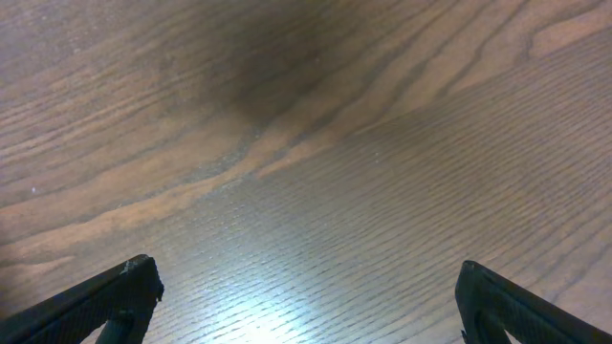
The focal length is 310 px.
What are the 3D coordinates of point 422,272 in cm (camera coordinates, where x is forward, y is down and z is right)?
(22.3, 7.4, 8.6)

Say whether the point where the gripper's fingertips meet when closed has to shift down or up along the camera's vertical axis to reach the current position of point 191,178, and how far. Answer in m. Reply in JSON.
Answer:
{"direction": "up", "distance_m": 0.030}

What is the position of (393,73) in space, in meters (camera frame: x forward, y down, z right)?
(0.225, -0.071, 0.066)

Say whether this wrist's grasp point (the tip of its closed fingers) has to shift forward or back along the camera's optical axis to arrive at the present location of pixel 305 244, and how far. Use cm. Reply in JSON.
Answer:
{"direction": "forward", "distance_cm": 12.6}

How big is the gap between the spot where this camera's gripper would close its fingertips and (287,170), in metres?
0.131

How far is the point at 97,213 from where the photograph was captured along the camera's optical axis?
0.216 metres

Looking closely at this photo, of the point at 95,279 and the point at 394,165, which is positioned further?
the point at 394,165

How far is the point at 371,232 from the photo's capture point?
222mm

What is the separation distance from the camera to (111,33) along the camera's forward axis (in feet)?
0.718

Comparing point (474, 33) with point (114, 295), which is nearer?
point (114, 295)

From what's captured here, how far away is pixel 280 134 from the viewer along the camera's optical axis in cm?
22.1

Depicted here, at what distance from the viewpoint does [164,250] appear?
0.217m

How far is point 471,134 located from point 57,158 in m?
0.297

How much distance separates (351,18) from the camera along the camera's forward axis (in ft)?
0.736

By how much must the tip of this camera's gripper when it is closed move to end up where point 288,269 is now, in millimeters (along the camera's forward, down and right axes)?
(125, 35, -10)

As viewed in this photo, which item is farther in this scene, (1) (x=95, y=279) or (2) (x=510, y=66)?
(2) (x=510, y=66)

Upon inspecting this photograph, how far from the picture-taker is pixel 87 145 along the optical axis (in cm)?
21.7

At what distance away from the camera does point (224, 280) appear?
0.715 feet

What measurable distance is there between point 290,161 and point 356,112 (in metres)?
0.059

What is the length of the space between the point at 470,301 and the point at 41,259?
0.866 ft

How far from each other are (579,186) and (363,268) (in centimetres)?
17.2

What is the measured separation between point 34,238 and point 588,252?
399 millimetres

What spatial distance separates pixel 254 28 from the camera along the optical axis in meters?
0.222

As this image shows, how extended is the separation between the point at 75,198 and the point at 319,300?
18.7 centimetres

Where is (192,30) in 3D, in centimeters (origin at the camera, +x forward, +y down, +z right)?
(22.1, -10.1, -7.9)
